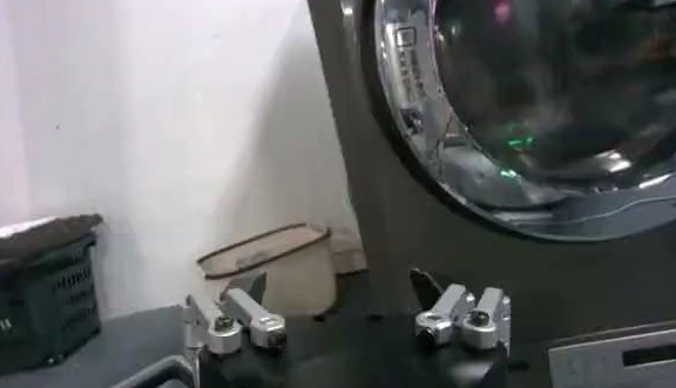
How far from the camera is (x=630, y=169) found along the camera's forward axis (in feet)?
1.682

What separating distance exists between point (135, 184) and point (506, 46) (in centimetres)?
120.4

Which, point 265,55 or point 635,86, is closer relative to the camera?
point 635,86

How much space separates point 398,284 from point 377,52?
1.081ft

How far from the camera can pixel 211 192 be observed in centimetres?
129.4

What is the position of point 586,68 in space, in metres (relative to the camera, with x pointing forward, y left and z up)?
(0.523, -0.331, 0.168)

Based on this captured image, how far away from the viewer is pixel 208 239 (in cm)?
132.3

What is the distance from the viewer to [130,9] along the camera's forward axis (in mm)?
1193

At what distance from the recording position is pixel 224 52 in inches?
47.84

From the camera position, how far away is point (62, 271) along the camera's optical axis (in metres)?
1.123

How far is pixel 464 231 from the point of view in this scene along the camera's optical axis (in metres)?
0.551

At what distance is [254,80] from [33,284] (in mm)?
863

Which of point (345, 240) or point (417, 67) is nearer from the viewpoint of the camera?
point (417, 67)

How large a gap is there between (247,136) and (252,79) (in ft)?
0.605

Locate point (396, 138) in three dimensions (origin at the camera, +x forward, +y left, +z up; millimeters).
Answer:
(529, -78, 75)

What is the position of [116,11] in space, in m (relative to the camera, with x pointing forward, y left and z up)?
(1.194, 0.703, 0.581)

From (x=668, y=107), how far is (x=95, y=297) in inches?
59.54

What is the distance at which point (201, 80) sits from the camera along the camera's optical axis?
123.0 cm

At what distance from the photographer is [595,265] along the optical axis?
1.785 feet

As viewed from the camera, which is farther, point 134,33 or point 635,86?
point 134,33

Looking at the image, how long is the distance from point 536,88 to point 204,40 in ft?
3.375
